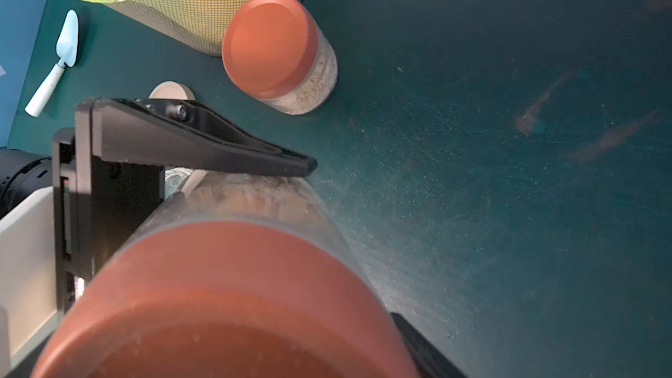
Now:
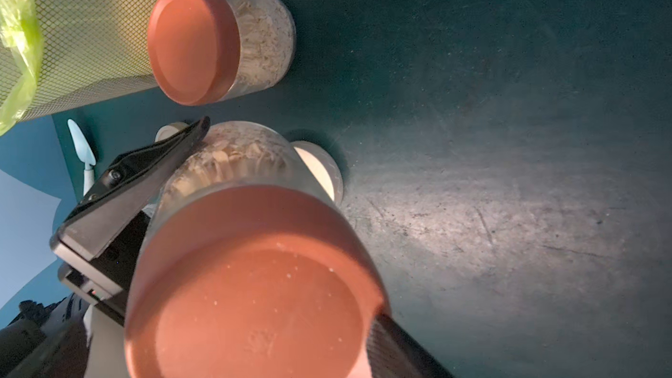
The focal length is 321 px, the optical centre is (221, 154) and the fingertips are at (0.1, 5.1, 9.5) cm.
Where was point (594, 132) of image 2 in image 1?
[476, 279]
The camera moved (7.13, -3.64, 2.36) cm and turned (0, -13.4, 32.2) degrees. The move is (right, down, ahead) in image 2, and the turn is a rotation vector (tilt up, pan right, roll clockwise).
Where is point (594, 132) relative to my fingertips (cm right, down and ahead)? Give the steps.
Match in image 1: (476, 279)
Lens distortion: small, but non-square pixels can throw off triangulation
Depth by eye ≈ 18.7 cm
Right of the camera ≈ 21.8 cm
Down from the camera ≈ -1.1 cm
From the fingertips = (right, down, depth) - fingertips = (21.8, -1.1, 18.7) - (0.1, 5.1, 9.5) = (21.7, -6.2, 9.2) cm
Between the fingers? no
